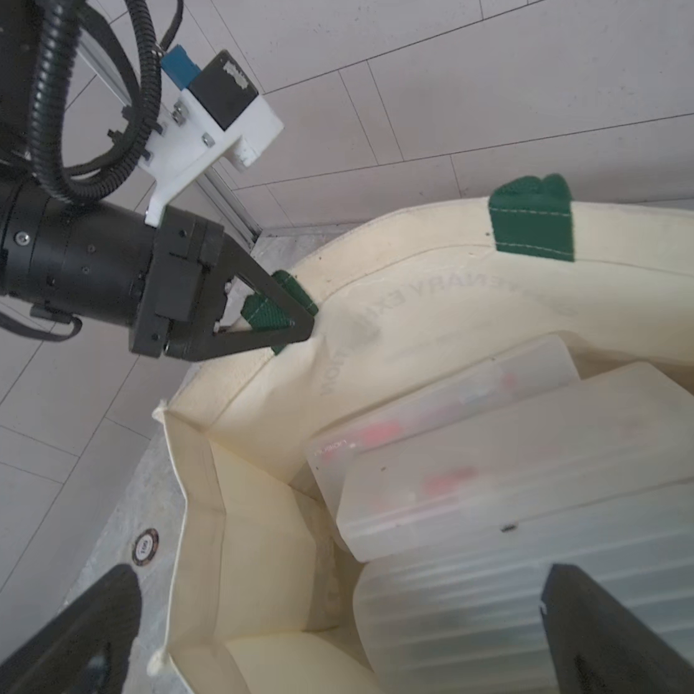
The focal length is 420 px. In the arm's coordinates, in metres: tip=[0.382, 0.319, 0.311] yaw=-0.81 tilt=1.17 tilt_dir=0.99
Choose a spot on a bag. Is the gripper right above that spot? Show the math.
Bag: at (668, 291)
Where the gripper would land: (499, 637)
Error right in the image ~ 0.112 m
Error up in the image ~ 0.112 m
Image right, in the arm's axes = (cos(yaw), sin(yaw)) = (cos(-0.81), sin(-0.81)) = (0.689, -0.724)
Image up, in the arm's axes = (-sin(yaw), cos(yaw)) = (0.724, 0.689)
Move = error right * image right + error up * image up = 0.112 * (0.689, -0.724) + 0.112 * (0.724, 0.689) = (0.158, -0.004) m
New position = tip + move = (0.382, 0.319) + (0.158, -0.004) = (0.540, 0.315) m
Length of the move = sqrt(0.158**2 + (-0.004)**2) = 0.158 m
Lined up (within 0.02 m)? 0.158 >= 0.02, so no
